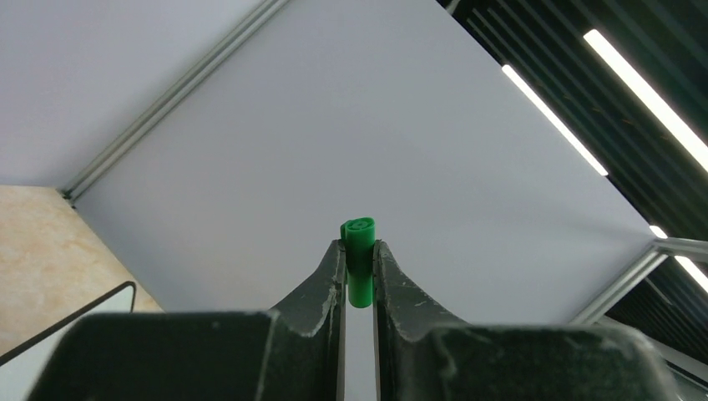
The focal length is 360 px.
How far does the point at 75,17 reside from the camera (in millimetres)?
545

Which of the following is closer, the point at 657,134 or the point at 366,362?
the point at 366,362

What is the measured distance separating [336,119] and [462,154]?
1.007 feet

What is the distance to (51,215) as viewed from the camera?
715 mm

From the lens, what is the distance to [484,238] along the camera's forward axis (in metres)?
0.84

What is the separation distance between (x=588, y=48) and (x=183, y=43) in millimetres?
2476

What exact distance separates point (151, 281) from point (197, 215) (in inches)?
7.61

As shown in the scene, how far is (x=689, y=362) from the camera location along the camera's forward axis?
149.17 inches

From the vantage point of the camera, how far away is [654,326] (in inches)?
154.65

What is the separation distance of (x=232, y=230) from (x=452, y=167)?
1.771 feet

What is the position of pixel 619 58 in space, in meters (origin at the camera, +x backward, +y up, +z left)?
(-2.003, 0.801, -1.458)

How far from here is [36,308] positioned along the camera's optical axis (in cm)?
54.7

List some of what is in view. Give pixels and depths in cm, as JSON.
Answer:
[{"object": "green cap", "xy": [360, 236], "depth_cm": 13.8}]

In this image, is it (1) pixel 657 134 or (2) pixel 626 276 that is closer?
(2) pixel 626 276

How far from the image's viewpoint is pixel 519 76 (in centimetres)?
288.6

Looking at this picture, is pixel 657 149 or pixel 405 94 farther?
pixel 657 149

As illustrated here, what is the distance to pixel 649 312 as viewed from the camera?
12.922 ft

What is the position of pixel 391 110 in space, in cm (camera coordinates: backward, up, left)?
(-84.5, 21.0, -7.3)
